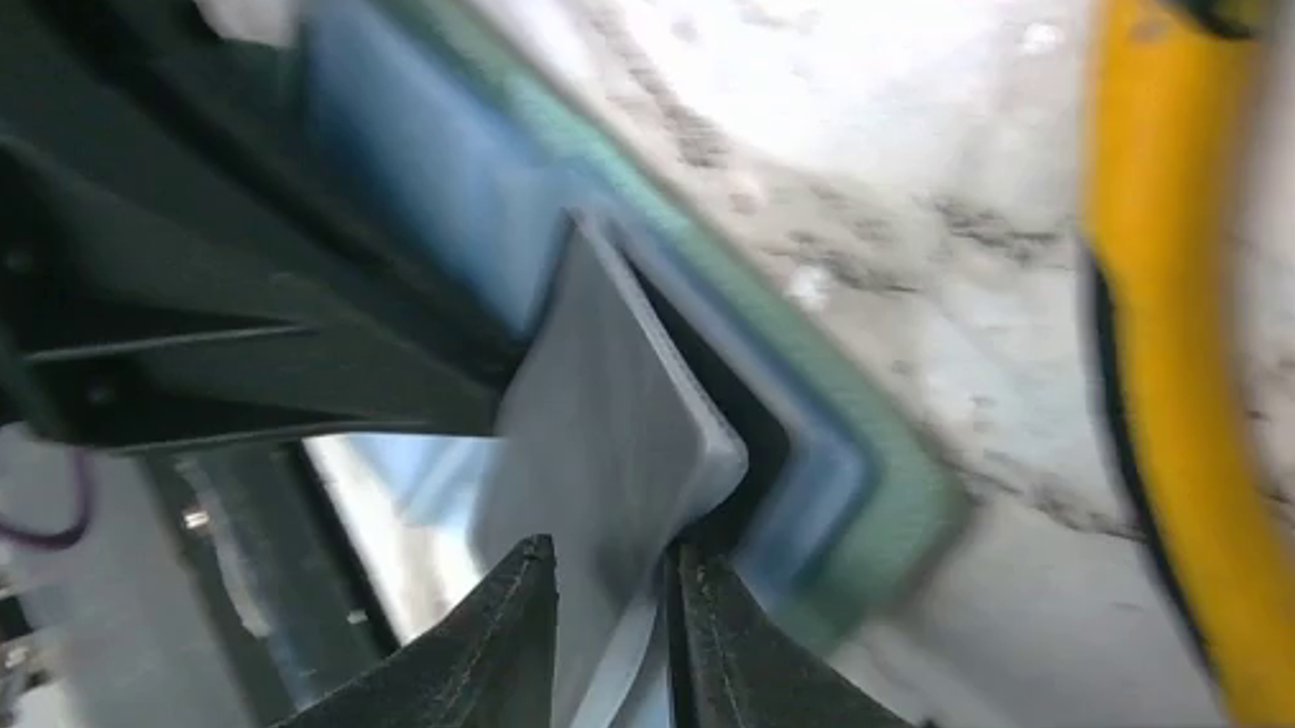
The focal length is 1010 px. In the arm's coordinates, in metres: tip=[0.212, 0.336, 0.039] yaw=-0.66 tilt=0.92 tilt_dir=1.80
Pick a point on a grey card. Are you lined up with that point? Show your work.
Grey card: at (596, 422)
Spot straight below the gripper: (656, 541)
Gap right in the picture ≈ -0.017 m
Gap up in the picture ≈ 0.014 m
Picture right, in the arm's axes = (cos(yaw), sin(yaw)) = (cos(-0.66), sin(-0.66)) = (0.790, -0.613)
Picture up, in the arm's axes = (-sin(yaw), cos(yaw)) = (0.613, 0.790)
Move = gap right × picture right + gap up × picture up = -0.017 × (0.790, -0.613) + 0.014 × (0.613, 0.790) = (-0.005, 0.021) m
New position = tip + move = (0.212, 0.336) + (-0.005, 0.021) = (0.207, 0.357) m
Length of the move = √((-0.005)² + 0.021²) = 0.022 m
Lined up (within 0.02 m)? 0.022 ≥ 0.02, so no
